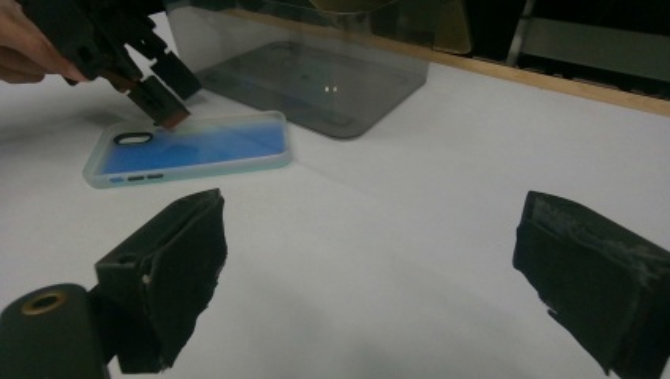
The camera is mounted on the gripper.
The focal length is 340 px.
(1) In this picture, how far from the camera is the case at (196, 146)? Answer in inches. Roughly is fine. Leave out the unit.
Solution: 11
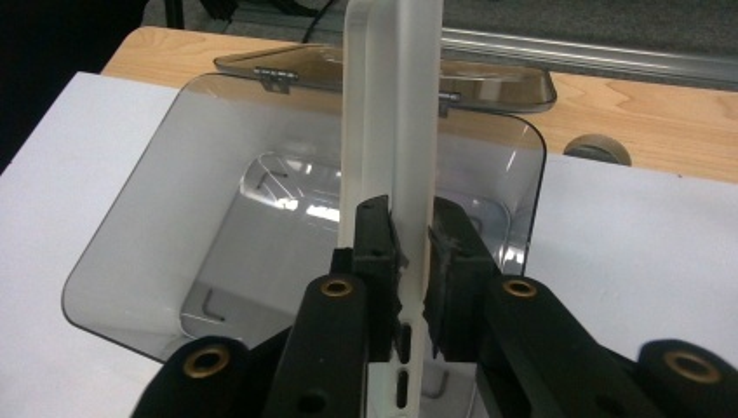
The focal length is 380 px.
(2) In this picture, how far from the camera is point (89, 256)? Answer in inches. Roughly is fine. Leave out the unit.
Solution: 8
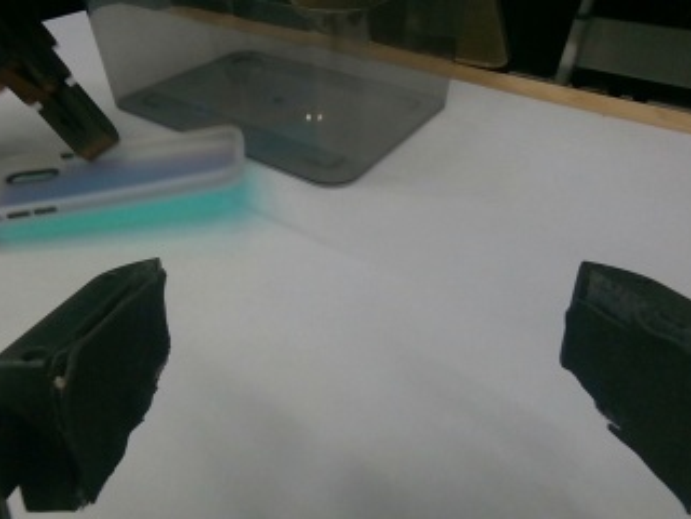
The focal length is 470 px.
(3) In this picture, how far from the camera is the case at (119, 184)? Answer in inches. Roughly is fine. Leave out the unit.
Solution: 10
